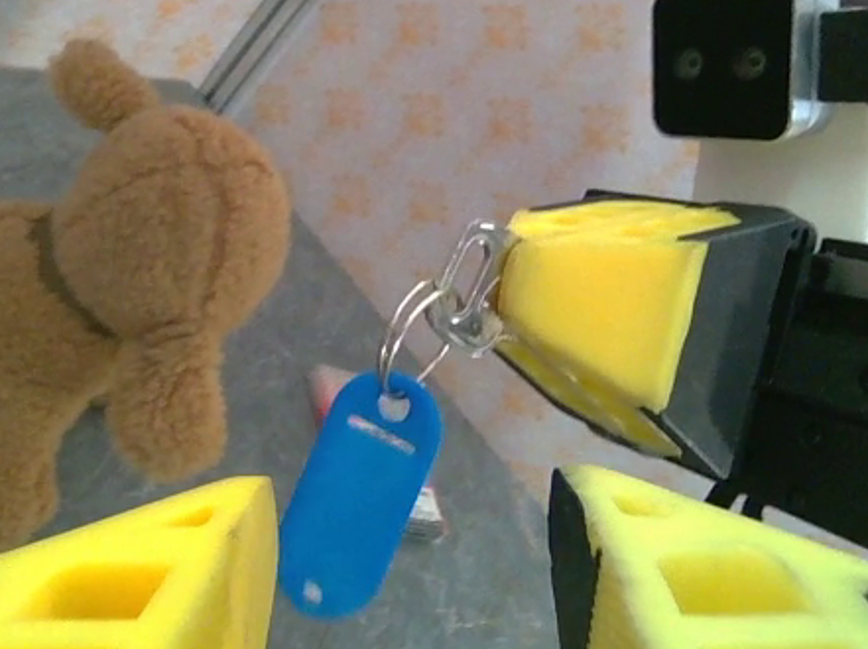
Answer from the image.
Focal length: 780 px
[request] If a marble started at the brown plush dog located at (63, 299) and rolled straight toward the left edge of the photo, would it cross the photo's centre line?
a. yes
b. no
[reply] b.
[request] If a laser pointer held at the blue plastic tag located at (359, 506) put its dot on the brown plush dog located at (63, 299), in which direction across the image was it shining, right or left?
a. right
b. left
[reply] b.
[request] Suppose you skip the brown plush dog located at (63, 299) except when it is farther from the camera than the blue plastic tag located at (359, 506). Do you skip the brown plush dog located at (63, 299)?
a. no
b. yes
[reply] a.
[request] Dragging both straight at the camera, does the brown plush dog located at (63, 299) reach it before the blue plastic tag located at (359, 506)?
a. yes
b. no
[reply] b.
